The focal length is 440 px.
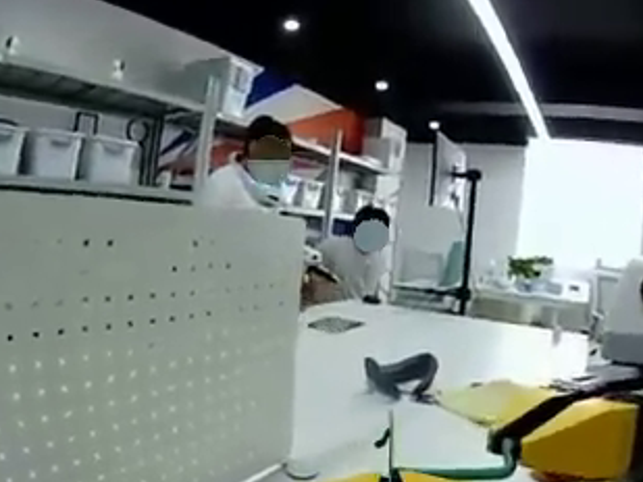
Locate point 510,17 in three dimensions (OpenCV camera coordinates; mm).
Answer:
(1503, -1905, 3090)

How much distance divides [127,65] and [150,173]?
824 mm

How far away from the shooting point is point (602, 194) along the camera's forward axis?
4.707m

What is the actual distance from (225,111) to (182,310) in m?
2.752

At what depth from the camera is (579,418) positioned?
0.397ft

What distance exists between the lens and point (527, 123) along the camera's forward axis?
521.2 cm

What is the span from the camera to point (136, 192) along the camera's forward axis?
7.794 feet

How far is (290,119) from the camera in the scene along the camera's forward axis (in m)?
4.336

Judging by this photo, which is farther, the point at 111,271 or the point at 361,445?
the point at 361,445

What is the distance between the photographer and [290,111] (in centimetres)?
433.1

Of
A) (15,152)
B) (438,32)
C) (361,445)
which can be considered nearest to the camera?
(361,445)

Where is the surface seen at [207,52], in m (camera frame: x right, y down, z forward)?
(-1.004, -1.585, 3.410)

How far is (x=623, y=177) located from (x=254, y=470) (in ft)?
18.702

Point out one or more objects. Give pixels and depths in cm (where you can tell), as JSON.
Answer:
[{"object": "green hook assembly", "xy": [479, 474]}, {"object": "white worktop", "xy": [329, 408], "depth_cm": 84.2}]

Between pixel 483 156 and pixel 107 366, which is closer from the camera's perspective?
pixel 107 366

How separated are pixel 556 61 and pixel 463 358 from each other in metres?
3.723

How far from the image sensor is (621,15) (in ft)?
8.430

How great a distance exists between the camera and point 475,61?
13.431 ft
